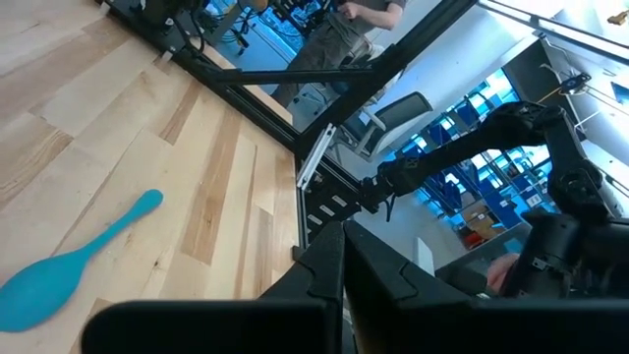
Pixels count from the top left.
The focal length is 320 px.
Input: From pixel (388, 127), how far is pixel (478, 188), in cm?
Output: 238.3 cm
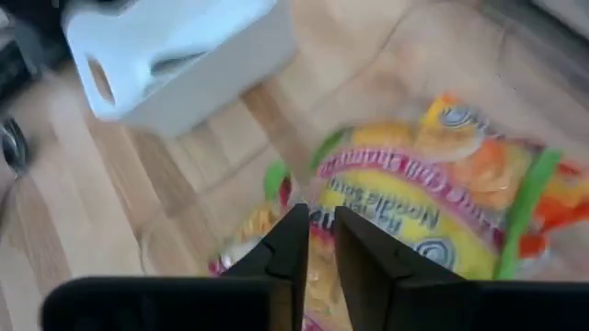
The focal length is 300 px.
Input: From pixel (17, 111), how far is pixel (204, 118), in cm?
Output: 29.8 cm
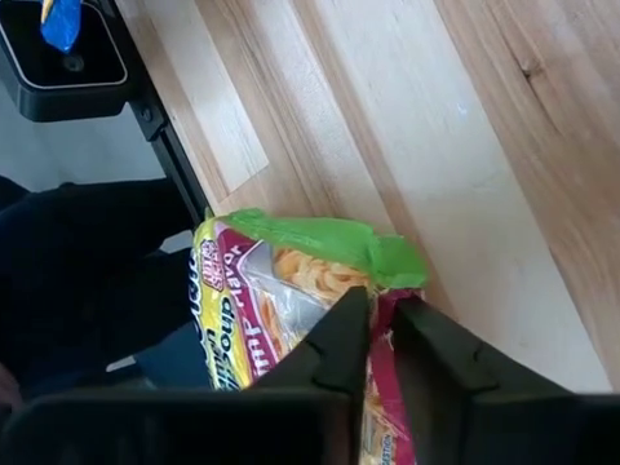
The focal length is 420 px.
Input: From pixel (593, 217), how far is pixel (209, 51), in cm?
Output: 15.5 cm
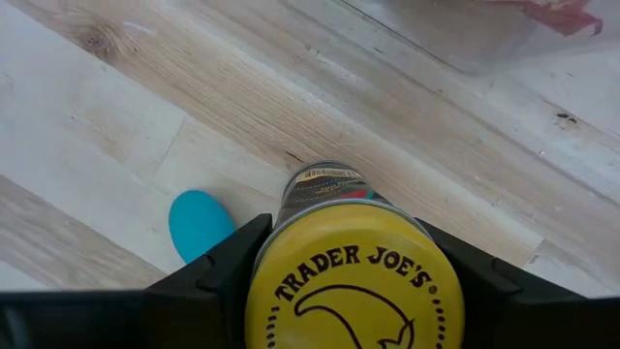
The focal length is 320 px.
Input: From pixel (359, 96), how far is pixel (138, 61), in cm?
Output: 12.2 cm
